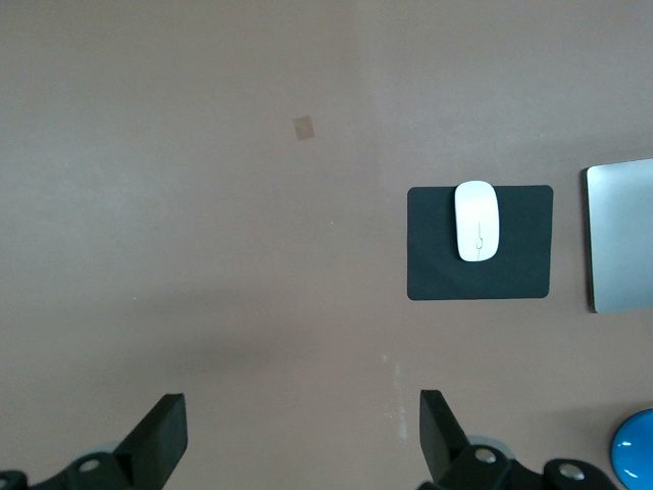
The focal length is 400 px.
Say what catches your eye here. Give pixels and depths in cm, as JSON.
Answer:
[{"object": "mouse", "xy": [476, 221], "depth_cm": 54.2}]

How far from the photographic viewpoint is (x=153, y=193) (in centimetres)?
55.9

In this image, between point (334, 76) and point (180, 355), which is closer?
point (334, 76)

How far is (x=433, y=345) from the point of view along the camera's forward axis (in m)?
0.581

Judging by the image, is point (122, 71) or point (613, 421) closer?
point (122, 71)

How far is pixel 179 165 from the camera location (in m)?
0.555

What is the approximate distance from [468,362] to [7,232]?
2.292 ft

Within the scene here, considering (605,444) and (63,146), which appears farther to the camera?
(605,444)

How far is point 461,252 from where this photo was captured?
0.552 m

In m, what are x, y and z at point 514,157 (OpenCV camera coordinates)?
(0.260, -0.129, 0.552)

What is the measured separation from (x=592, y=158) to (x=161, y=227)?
618 millimetres

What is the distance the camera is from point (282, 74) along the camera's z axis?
1.774 ft

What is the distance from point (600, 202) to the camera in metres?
0.552

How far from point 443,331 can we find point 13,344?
0.638 meters

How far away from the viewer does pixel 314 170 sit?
0.555m

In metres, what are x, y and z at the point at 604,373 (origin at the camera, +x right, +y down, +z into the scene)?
(0.410, 0.184, 0.585)

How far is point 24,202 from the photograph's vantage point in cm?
56.2

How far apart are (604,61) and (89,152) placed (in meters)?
0.727
